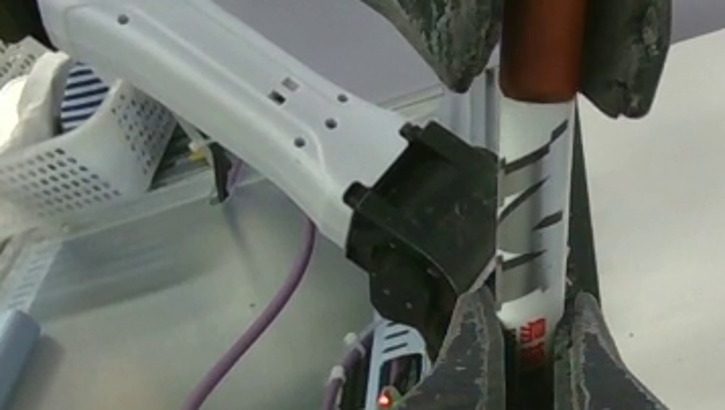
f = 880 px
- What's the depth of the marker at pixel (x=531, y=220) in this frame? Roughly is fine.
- approximately 122mm
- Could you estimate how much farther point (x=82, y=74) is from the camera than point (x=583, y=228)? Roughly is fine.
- approximately 267mm
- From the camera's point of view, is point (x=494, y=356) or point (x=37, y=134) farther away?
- point (x=37, y=134)
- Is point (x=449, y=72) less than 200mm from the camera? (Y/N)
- Y
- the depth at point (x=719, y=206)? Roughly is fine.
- approximately 532mm
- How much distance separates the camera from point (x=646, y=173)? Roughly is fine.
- approximately 585mm
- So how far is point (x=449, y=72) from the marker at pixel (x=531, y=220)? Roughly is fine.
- approximately 25mm
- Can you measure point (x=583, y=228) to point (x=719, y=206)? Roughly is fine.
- approximately 92mm
